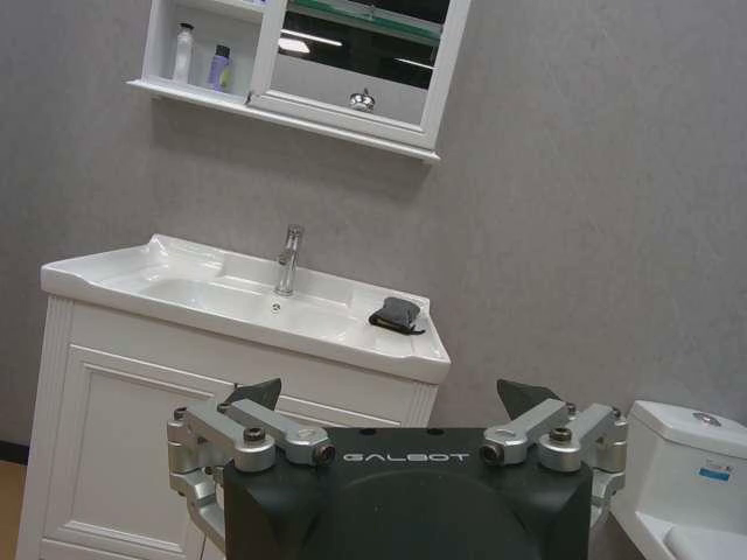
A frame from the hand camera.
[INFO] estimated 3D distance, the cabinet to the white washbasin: 643mm
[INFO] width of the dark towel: 121mm
